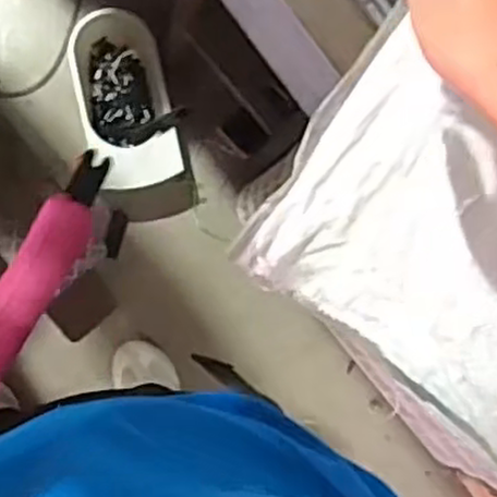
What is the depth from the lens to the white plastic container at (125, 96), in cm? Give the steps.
Opposite edges: (97, 9), (159, 220)
Physical size parallel to the image plane ≈ 38.2 cm
Size in pixels = sqrt((159 - 97)^2 + (220 - 9)^2) = 220 px
Focal length ≈ 790 px
Depth = focal length * physical size / size in pixels = 790 * 38.2 / 220 = 137.2 cm
